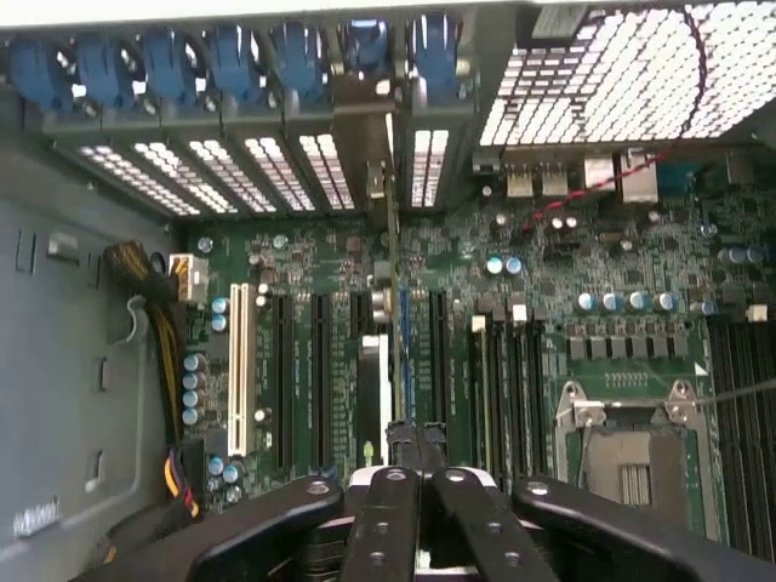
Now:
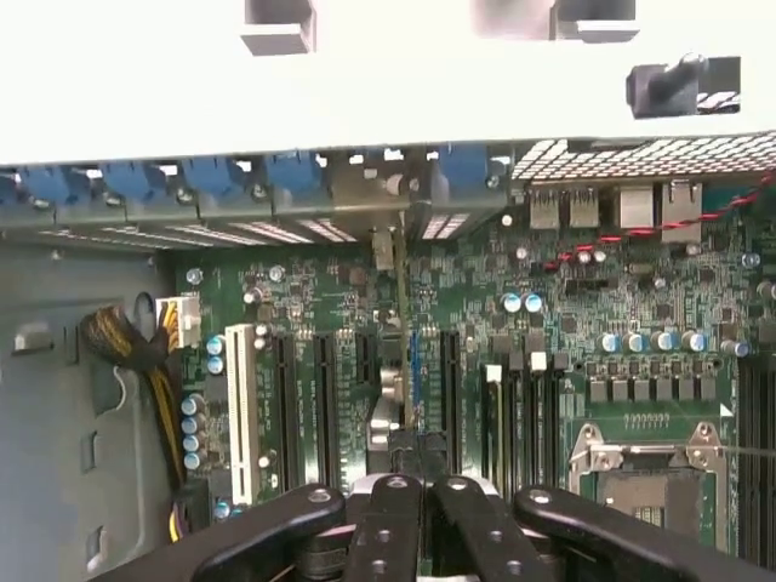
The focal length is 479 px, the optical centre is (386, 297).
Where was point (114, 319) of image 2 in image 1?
[135, 247]
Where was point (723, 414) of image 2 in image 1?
[698, 373]
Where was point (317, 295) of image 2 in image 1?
[315, 261]
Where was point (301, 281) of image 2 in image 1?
[302, 249]
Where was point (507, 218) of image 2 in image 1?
[487, 189]
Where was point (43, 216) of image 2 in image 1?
[91, 122]
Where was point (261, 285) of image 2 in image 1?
[265, 253]
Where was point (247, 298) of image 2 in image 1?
[252, 259]
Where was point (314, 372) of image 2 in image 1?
[311, 332]
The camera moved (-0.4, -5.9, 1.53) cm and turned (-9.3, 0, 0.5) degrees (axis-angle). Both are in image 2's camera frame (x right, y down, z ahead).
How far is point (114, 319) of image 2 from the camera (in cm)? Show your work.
Same point in image 1: (135, 247)
Lens distortion: small
Corrected for the turn = (135, 247) rotated by (9.3, 0, -0.5) degrees = (127, 169)
Shift in y = 169 - 319 = -150 px
Pixels from centre = 169 - 297 = -128 px
Depth = (focal length × move down - pixels from centre × move ahead) / shift = (479 × (-5.9) - (-128) × 1.53) / (-150) = (-2826.1 - (-195.84)) / (-150) = -2630.26 / (-150) = 17.5 cm
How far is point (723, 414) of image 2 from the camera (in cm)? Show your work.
Same point in image 1: (698, 373)
Lens distortion: small
Corrected for the turn = (698, 373) rotated by (9.3, 0, -0.5) degrees = (695, 292)
Shift in y = 292 - 414 = -122 px
Pixels from centre = 292 - 297 = -5 px
Depth = (focal length × move down - pixels from centre × move ahead) / shift = (479 × (-5.9) - (-5) × 1.53) / (-122) = (-2826.1 - (-7.65)) / (-122) = -2818.45 / (-122) = 23.1 cm
